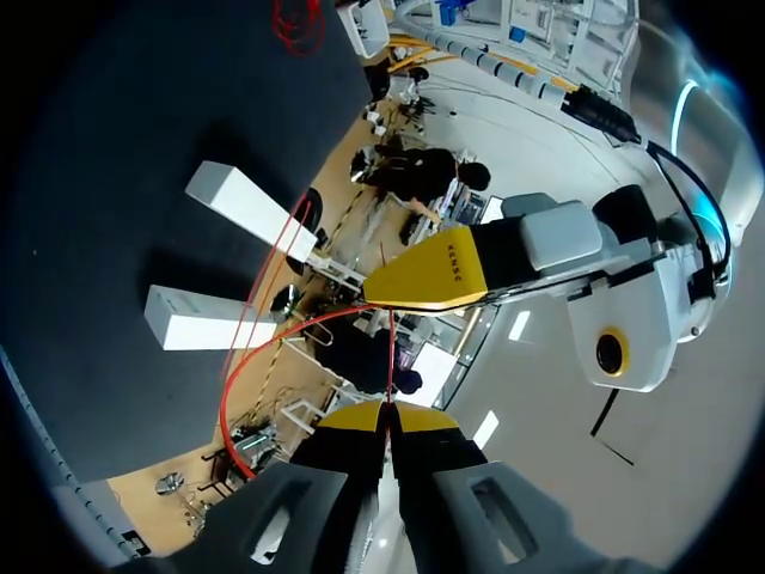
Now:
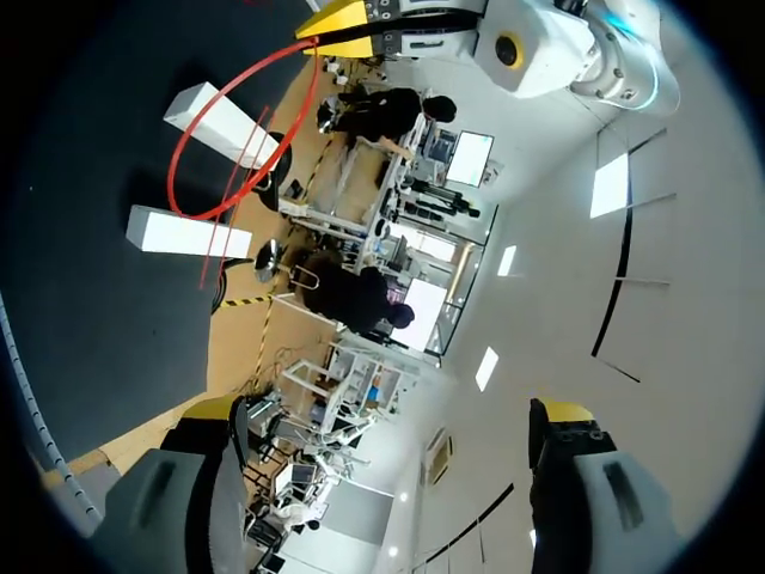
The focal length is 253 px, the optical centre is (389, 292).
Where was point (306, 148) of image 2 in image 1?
[336, 197]
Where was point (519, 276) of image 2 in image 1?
[530, 344]
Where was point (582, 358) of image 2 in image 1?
[580, 436]
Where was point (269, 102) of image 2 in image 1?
[307, 174]
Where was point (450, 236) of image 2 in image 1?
hidden
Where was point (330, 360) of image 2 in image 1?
[329, 402]
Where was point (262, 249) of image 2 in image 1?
[280, 292]
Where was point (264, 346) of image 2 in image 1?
[268, 384]
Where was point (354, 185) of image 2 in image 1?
[379, 237]
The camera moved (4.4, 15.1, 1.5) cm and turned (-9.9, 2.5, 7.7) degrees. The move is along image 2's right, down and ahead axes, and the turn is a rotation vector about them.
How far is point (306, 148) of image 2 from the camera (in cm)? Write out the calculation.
Match in image 1: (336, 197)
Lens distortion: too large to triangulate
Estimated depth ≈ 177.6 cm
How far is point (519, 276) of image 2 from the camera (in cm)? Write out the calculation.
Match in image 1: (530, 344)
Lens distortion: too large to triangulate
Estimated depth ≈ 365.7 cm
